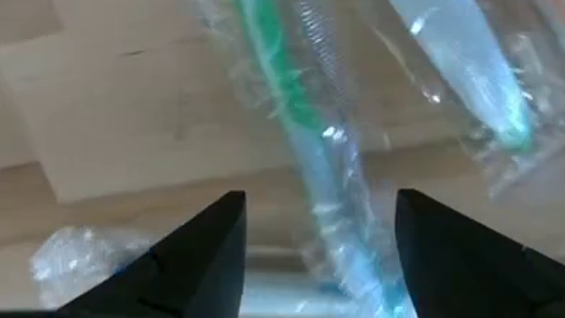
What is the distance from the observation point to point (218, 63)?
110 millimetres

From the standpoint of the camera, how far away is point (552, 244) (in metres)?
0.131

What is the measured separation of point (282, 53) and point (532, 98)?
0.060 meters

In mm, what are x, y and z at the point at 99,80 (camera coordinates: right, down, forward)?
(-44, -19, 113)

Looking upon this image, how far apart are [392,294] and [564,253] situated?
1.95 inches

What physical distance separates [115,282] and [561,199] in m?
0.113

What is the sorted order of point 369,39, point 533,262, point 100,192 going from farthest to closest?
1. point 100,192
2. point 369,39
3. point 533,262

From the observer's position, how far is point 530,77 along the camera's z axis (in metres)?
0.108

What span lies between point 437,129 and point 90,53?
8.5 cm

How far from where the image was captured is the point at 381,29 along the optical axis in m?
0.105

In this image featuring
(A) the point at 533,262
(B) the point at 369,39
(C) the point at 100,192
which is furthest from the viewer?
(C) the point at 100,192

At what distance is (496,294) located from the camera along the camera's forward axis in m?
0.069

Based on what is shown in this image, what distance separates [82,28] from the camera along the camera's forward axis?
0.107 meters

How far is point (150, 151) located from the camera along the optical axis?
0.121 m

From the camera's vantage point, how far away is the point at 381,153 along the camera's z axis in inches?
4.69

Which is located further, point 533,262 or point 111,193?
point 111,193

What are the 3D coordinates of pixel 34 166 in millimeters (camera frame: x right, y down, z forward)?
(-65, 2, 124)

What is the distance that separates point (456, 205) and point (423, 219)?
0.128 feet

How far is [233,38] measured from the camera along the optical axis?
0.107m

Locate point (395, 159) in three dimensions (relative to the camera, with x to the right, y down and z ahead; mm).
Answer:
(29, 0, 120)

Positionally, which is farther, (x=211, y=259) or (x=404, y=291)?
(x=404, y=291)

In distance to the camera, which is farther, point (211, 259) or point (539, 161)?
point (539, 161)
